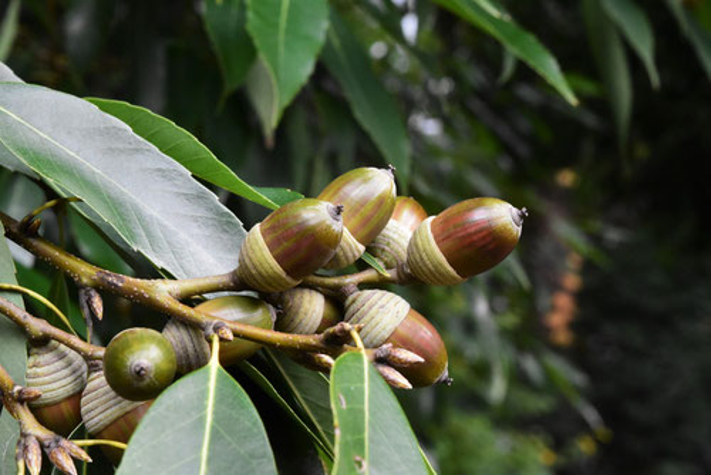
Seen from the camera, the acorn seen at (464, 241) lies at a depth of 22.8 centimetres.
The surface at (369, 184) sits 23.2 centimetres from the camera.
From the viewpoint of this photo, the leaf seen at (181, 148) is 24.1 centimetres away.
Seen from the camera, the surface at (314, 408) lies at a depth of 24.1 centimetres.
The straight-line distance between the acorn cluster seen at (292, 300) and the acorn seen at (464, 241) is 3.4 centimetres.
The distance of the surface at (496, 228) from the leaf seen at (181, 148) is about 6.4 centimetres.
